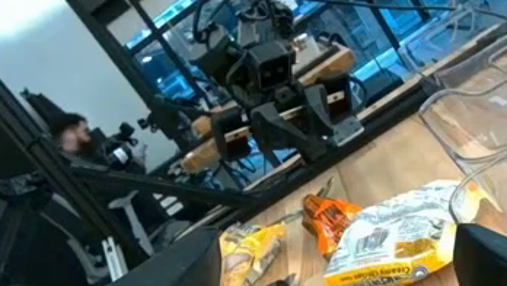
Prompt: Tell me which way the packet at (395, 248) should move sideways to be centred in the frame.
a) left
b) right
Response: a

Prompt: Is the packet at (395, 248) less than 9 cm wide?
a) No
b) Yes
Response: a

